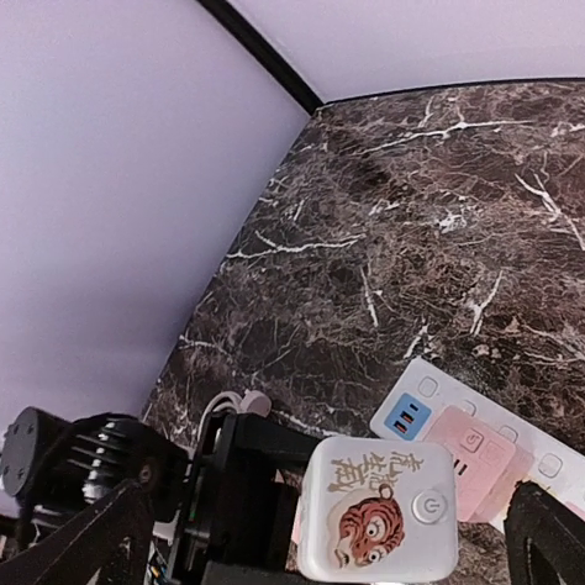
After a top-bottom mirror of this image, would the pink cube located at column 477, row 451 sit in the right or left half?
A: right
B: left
A
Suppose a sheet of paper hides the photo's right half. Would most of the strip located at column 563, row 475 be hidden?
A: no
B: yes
B
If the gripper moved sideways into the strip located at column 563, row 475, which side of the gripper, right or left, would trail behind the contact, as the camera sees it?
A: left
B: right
A
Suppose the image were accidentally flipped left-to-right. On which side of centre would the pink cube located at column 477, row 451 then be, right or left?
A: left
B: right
A
